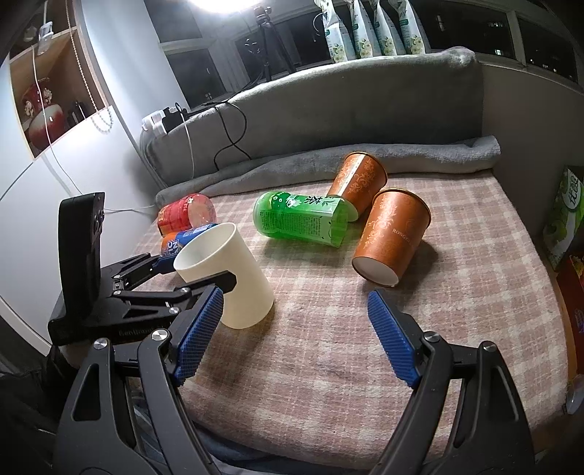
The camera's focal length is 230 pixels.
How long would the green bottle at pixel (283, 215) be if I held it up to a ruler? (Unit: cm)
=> 12.2 centimetres
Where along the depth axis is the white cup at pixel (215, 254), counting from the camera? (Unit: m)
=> 0.175 metres
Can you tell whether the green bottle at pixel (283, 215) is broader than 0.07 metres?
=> no
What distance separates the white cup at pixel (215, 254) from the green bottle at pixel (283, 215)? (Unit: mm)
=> 120 millimetres
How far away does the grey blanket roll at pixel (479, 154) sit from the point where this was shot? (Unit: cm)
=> 25.0 centimetres
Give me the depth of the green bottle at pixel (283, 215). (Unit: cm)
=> 27.7 centimetres
